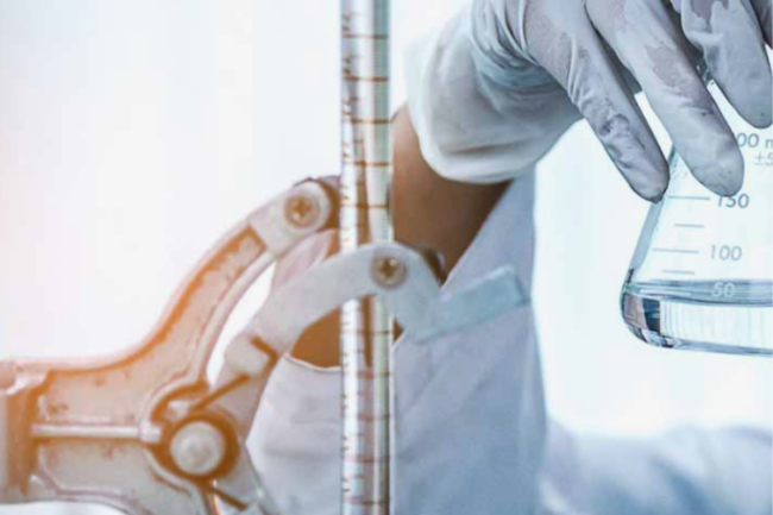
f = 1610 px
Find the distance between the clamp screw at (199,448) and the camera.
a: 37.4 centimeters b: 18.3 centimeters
a
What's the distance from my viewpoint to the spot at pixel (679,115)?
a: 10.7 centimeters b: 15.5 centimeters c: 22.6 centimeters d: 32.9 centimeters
d
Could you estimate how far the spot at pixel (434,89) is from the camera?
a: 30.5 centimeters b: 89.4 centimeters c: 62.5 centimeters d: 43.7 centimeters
d
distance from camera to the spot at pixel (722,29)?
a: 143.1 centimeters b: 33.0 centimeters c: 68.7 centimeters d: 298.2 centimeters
b
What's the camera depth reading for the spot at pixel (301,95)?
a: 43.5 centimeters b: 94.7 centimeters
a
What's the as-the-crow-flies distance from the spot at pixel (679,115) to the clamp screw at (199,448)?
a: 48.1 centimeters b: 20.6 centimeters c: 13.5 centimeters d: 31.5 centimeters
c
